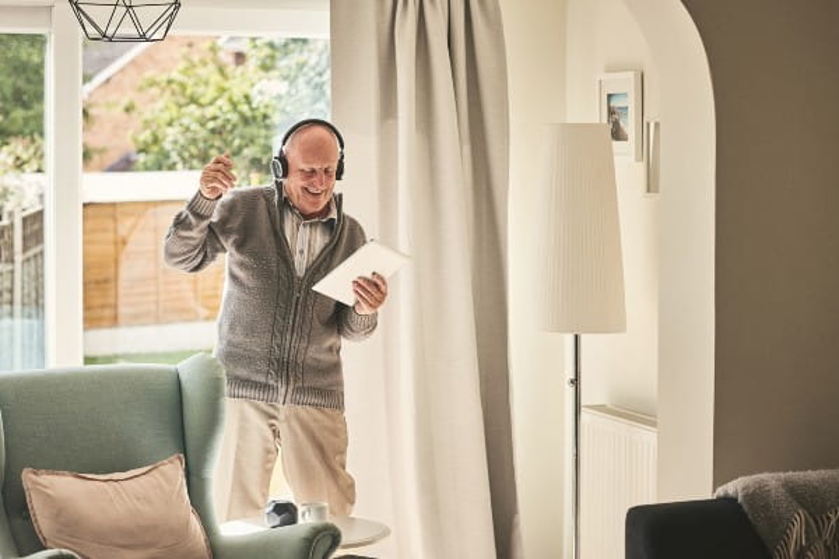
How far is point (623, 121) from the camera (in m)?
4.555
